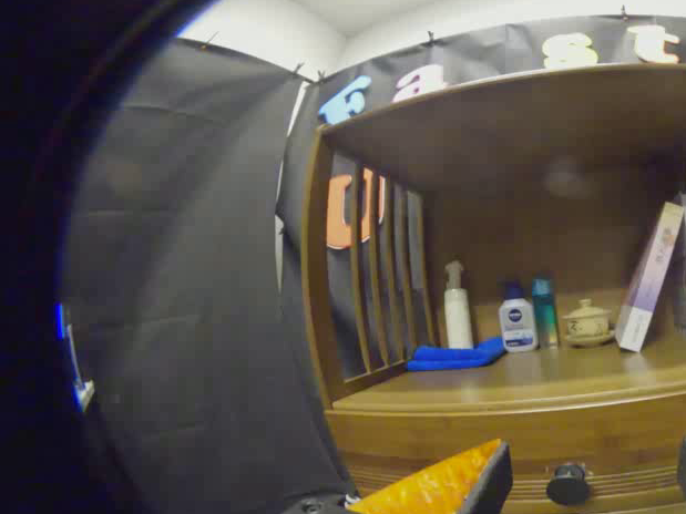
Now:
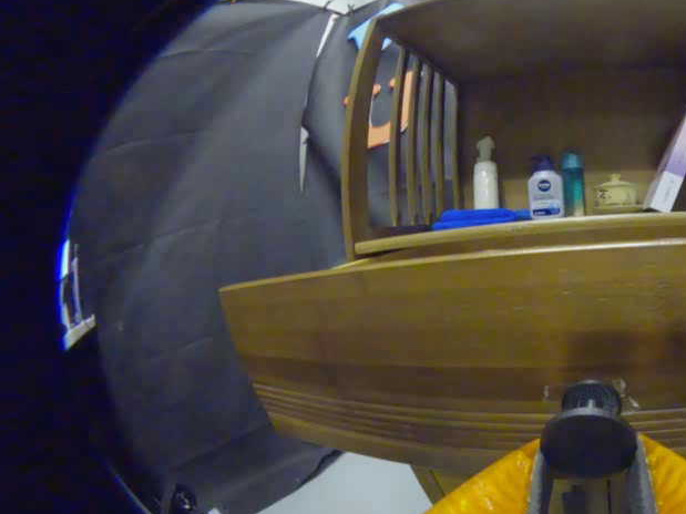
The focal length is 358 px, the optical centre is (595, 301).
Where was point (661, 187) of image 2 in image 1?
[630, 324]
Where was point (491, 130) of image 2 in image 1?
[458, 249]
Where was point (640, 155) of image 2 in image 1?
[609, 272]
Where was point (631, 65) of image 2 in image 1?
[595, 169]
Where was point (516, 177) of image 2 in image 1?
[488, 302]
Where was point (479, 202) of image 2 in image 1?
[452, 337]
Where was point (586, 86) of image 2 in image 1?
[551, 196]
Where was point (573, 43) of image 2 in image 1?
[533, 153]
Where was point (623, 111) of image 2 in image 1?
[590, 223]
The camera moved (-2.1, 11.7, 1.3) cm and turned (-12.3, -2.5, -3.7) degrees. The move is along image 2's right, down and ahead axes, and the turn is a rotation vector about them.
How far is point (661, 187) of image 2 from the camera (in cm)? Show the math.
In image 1: (630, 324)
Lens distortion: too large to triangulate
Depth ≈ 47.4 cm
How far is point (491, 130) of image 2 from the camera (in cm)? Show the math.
In image 1: (458, 249)
Lens distortion: too large to triangulate
Depth ≈ 60.7 cm
